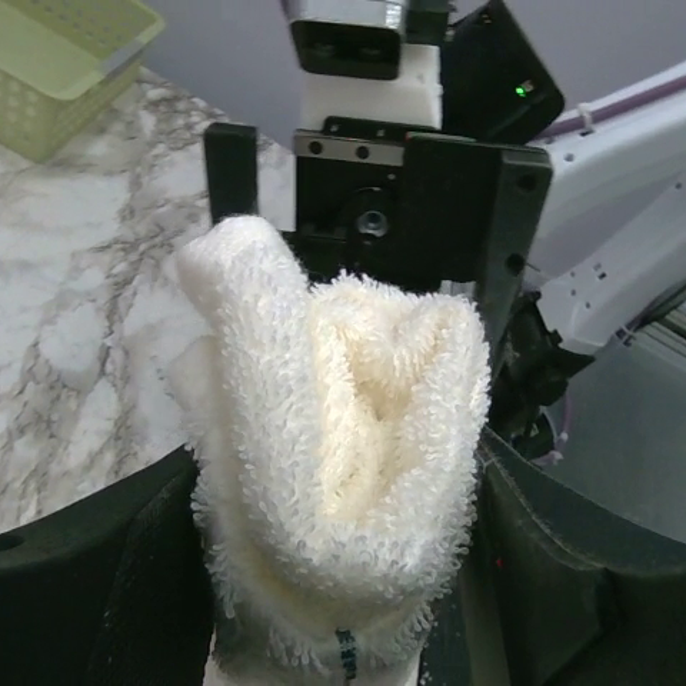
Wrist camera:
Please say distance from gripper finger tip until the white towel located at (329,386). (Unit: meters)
I'd put it at 0.046 m.
